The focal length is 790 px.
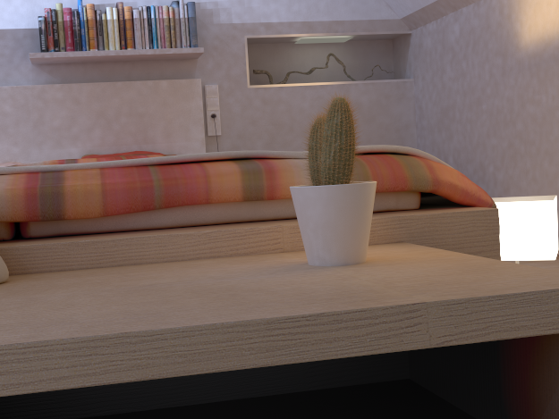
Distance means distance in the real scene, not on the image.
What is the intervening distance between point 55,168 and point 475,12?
2.98m

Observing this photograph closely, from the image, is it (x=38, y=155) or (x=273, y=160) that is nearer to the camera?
(x=273, y=160)

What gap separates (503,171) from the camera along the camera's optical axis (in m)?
3.91

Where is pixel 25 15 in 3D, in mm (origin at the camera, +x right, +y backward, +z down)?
(-1378, -4266, -1052)

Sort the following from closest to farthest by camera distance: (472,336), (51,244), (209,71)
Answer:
1. (472,336)
2. (51,244)
3. (209,71)

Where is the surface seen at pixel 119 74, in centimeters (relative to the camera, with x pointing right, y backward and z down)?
(-89, -440, -75)

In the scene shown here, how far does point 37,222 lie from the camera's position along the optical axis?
1.54 metres

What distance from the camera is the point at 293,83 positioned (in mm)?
4961

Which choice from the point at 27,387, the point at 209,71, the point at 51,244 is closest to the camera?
the point at 27,387

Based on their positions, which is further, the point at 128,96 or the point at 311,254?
the point at 128,96

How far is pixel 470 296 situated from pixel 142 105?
360cm

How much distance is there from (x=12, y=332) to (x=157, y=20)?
11.8 feet

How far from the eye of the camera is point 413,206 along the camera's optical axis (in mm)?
1749

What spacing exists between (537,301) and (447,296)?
10 cm

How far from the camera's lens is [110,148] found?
4.30 meters

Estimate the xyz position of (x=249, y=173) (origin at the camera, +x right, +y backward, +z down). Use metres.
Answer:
(-0.06, -1.62, -0.07)

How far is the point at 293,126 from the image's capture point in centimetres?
466

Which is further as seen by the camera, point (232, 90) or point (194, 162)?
point (232, 90)

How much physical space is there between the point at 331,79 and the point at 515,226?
290 cm

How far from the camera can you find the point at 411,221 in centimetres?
160

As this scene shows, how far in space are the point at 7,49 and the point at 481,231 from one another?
3349mm

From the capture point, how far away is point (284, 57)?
4.94m

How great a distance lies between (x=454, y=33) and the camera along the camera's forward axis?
14.1 ft
